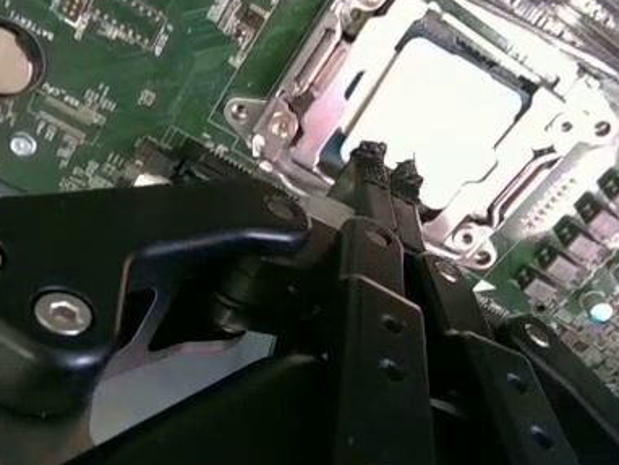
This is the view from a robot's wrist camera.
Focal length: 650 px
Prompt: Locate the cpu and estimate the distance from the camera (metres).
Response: column 448, row 112, 0.183 m

